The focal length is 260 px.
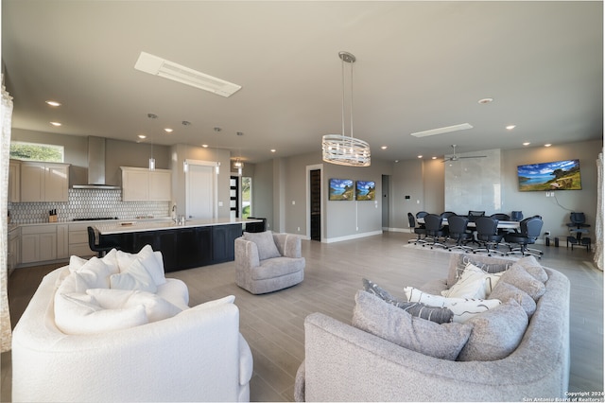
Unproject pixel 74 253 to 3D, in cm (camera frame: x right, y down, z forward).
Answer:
(-502, 113, 570)

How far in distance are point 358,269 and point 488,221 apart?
3594 millimetres

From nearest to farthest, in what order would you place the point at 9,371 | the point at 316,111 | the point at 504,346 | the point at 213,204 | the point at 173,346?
the point at 504,346 < the point at 173,346 < the point at 9,371 < the point at 316,111 < the point at 213,204

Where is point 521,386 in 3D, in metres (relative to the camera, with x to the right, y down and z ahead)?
(0.72, 0.61, 0.85)

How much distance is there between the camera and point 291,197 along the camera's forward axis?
30.6ft

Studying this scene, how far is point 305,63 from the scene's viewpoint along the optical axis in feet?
9.39

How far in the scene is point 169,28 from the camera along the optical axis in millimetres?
2289

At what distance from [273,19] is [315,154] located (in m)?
6.30

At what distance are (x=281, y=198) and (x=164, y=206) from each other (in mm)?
3811

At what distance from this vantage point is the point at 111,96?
376cm

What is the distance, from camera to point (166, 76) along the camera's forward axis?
3.13 m

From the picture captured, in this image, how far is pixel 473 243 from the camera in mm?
7863

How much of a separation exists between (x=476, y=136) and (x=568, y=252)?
370cm

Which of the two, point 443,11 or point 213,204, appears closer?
point 443,11

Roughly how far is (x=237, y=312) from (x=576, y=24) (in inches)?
142

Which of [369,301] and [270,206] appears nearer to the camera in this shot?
[369,301]

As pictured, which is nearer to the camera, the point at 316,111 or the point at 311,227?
the point at 316,111

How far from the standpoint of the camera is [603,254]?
4.23 metres

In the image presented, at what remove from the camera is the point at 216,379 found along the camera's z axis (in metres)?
1.48

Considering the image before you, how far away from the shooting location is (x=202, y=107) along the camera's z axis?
4.24 meters

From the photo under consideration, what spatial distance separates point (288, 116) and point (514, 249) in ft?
21.6

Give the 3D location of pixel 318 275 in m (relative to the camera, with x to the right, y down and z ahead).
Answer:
(0.28, 1.32, 4.60)

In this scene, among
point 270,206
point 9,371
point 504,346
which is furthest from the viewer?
point 270,206
